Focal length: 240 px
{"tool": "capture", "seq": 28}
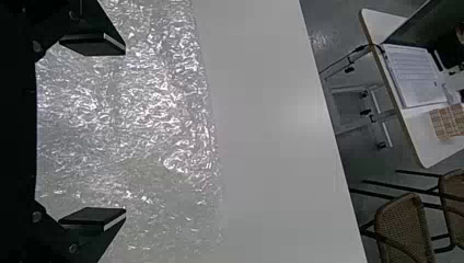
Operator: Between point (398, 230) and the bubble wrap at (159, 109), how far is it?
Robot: It comes to 48.7 inches.
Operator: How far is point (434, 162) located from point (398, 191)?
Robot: I get 53.2 inches.
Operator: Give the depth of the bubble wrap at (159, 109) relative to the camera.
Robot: Looks like 9.9 inches.
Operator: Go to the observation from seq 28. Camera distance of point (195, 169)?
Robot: The camera is 10.0 inches from point (195, 169).
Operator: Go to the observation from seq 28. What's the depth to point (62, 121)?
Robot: 8.3 inches, roughly.
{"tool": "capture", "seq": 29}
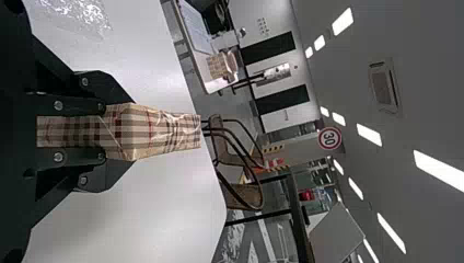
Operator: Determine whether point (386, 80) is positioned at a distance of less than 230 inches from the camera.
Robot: Yes.
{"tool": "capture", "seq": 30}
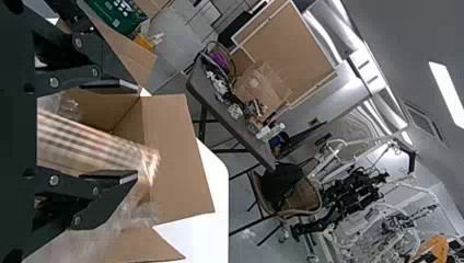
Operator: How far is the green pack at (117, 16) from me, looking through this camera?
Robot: Its depth is about 100.2 inches.
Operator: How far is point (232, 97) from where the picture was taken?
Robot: I'd say 60.8 inches.
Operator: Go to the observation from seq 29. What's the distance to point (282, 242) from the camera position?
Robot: Roughly 247.0 inches from the viewpoint.
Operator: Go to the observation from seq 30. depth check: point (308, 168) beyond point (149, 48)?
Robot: Yes.
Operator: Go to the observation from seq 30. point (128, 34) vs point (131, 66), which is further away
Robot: Point (128, 34), it's more distant.
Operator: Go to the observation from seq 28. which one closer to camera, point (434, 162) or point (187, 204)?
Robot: Point (187, 204) is the nearer one.
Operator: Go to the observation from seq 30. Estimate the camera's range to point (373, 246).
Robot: Maybe 161.9 inches.
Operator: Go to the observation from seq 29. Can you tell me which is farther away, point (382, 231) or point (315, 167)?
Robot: point (315, 167)
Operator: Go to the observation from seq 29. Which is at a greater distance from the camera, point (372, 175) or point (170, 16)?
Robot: Point (372, 175) is further.
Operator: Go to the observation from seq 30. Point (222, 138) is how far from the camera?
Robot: Its depth is about 89.4 inches.
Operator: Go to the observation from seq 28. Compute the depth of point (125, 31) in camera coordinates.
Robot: It's about 10.0 inches away.
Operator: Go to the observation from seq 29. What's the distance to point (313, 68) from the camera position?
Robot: That's 340.4 inches.
